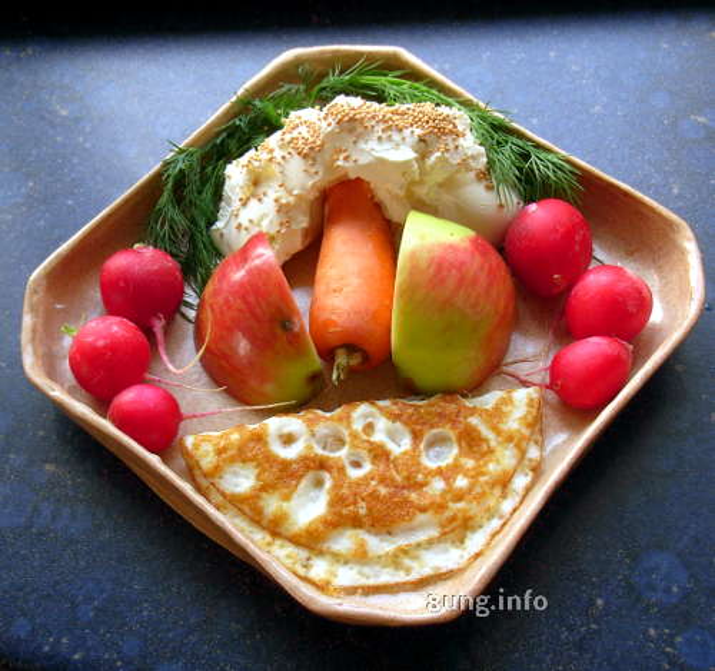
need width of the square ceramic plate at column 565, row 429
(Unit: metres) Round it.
0.23 metres
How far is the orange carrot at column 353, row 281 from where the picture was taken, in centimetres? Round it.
51 centimetres
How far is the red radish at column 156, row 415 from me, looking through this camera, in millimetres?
483 millimetres
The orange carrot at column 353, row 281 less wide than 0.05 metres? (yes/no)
yes
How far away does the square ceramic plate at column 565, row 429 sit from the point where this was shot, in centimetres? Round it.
50 centimetres
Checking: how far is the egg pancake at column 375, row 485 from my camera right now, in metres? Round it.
0.48 metres
